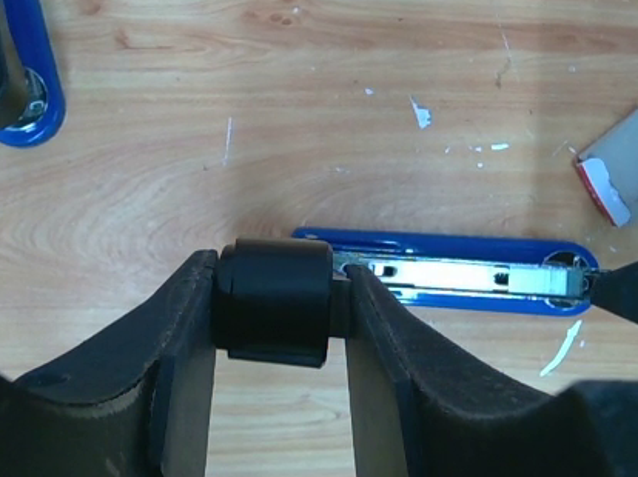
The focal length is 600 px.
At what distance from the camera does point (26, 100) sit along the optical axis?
0.226 metres

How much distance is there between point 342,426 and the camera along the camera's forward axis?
11.73 inches

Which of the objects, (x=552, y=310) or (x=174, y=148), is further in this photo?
(x=552, y=310)

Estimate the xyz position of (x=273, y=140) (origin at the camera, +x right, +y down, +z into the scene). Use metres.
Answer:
(-0.022, -0.046, 0.281)

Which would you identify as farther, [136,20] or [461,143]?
[461,143]

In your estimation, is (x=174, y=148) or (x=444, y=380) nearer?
(x=444, y=380)

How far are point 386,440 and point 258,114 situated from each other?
212mm

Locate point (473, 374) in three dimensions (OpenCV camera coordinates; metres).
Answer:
(0.021, 0.018, 0.082)

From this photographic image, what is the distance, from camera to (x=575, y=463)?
40mm

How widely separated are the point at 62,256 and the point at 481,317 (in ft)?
0.665

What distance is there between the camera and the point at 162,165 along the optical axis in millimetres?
274

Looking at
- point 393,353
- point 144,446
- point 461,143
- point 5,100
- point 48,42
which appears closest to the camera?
point 144,446

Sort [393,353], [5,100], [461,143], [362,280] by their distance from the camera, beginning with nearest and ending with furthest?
[393,353] → [362,280] → [5,100] → [461,143]

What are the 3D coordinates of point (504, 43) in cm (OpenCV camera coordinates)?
(9.1, -9.6, 29.4)

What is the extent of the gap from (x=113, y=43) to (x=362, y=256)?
15.0 cm

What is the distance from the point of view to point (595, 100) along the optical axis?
11.95 inches

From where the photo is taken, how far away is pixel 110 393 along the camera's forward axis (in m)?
0.067

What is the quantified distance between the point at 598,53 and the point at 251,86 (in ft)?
0.572

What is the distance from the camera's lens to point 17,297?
0.269 meters

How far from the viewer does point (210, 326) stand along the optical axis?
0.123 m

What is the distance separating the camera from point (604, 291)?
0.259m

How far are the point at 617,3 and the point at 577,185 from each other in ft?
0.307

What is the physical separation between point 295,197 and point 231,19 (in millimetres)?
88
